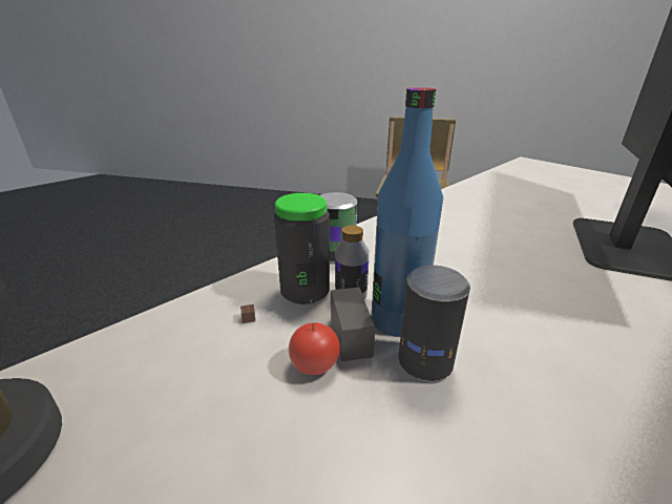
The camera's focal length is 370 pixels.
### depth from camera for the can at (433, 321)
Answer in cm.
38.0 centimeters

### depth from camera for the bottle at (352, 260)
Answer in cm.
51.9 centimeters

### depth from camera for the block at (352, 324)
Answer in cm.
43.7 centimeters

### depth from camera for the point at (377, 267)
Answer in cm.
46.6 centimeters

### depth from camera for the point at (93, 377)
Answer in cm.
43.1 centimeters

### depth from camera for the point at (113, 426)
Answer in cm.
37.5 centimeters

